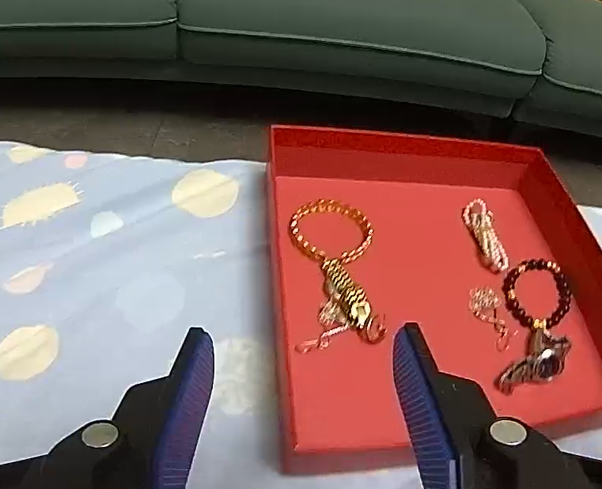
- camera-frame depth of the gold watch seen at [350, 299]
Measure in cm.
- The camera is 30.7 cm from the gold watch seen at [350, 299].
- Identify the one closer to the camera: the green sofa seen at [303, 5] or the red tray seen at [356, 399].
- I'd say the red tray.
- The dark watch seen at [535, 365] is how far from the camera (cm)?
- Somewhere near 28.5 cm.
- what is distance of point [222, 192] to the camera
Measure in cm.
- Somewhere near 37.1 cm.
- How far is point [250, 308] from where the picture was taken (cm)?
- I'd say 30.7 cm.
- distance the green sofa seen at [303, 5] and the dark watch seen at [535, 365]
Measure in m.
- Looks like 0.710 m.
